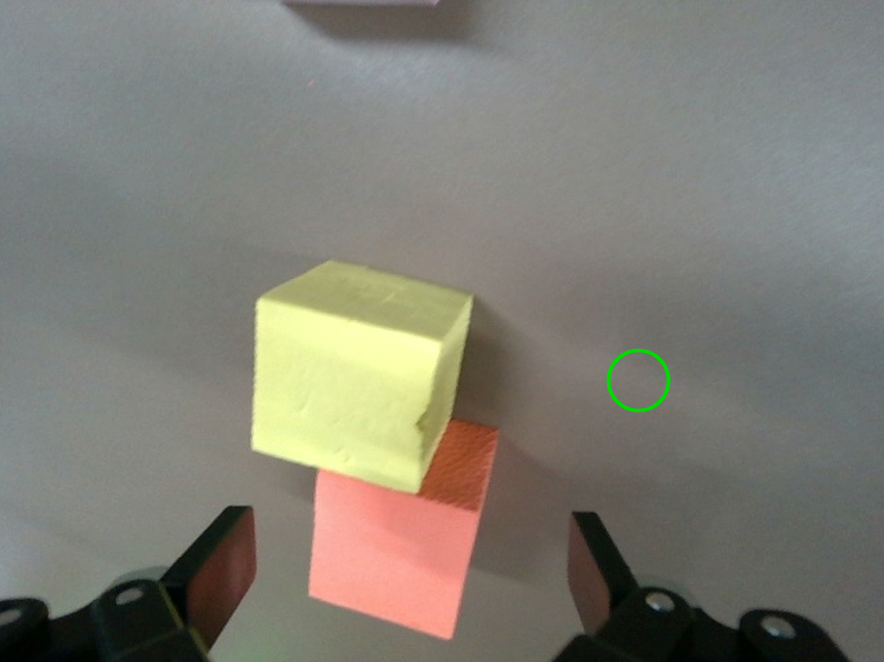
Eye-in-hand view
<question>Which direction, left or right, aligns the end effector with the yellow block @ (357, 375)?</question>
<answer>Left.</answer>
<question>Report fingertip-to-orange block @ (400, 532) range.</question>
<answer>3.1 centimetres.</answer>
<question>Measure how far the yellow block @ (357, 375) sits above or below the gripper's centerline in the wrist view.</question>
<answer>Up 4.9 centimetres.</answer>
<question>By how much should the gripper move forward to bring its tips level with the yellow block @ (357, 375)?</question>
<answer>1.3 centimetres.</answer>
